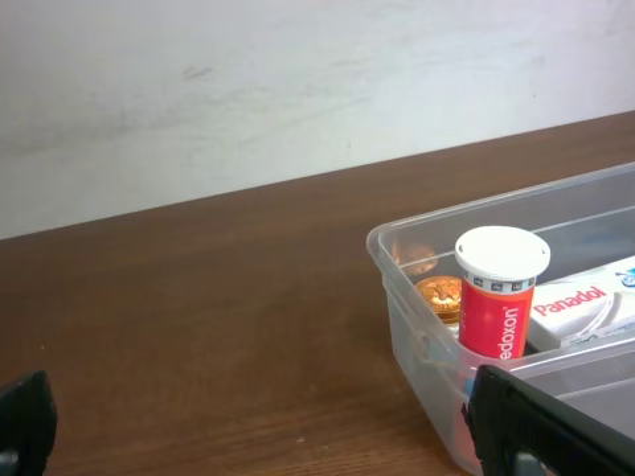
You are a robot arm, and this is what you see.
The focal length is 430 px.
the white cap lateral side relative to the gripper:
right
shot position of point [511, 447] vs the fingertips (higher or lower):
lower
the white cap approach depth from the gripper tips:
8.3 centimeters
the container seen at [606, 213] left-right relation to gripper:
right
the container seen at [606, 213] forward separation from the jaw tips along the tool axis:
20.8 centimeters
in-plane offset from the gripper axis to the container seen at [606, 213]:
right: 24.2 centimeters, then down: 4.4 centimeters
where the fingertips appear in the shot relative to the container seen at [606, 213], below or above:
below
